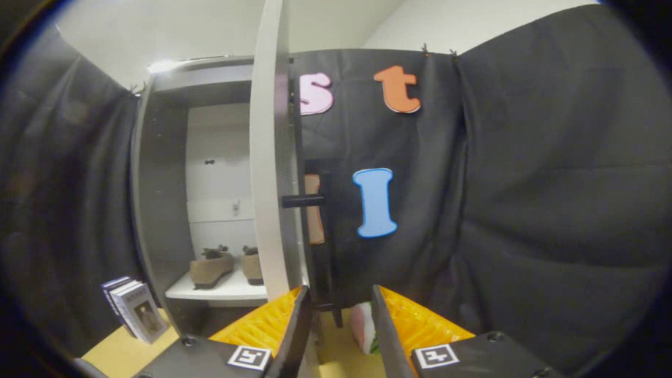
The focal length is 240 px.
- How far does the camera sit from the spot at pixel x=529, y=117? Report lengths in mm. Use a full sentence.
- The depth at the spot at pixel x=529, y=117 is 581 mm.
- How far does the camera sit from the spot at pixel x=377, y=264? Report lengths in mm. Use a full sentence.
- The depth at the spot at pixel x=377, y=264 is 929 mm.
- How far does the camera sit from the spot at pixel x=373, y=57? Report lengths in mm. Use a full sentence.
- The depth at the spot at pixel x=373, y=57 is 933 mm.
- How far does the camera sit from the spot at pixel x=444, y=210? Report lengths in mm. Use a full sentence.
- The depth at the spot at pixel x=444, y=210 is 922 mm.
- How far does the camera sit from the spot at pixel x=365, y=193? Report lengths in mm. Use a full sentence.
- The depth at the spot at pixel x=365, y=193 is 921 mm.
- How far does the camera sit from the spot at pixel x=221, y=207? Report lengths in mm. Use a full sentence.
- The depth at the spot at pixel x=221, y=207 is 708 mm.
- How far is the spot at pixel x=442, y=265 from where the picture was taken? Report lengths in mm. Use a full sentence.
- The distance between the lens and the spot at pixel x=442, y=265 is 948 mm.
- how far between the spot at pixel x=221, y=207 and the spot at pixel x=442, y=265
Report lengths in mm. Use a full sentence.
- The distance separating the spot at pixel x=221, y=207 and the spot at pixel x=442, y=265 is roughly 938 mm.
